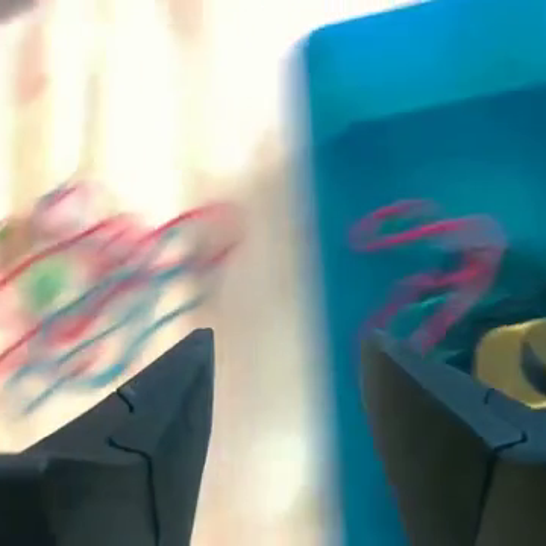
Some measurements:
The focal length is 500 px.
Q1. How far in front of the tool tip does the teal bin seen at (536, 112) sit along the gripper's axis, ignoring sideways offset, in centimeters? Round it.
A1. 19

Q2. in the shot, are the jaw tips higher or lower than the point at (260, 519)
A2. higher

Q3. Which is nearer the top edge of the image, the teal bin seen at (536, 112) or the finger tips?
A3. the teal bin seen at (536, 112)

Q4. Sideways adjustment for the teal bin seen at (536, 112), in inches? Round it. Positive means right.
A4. 6

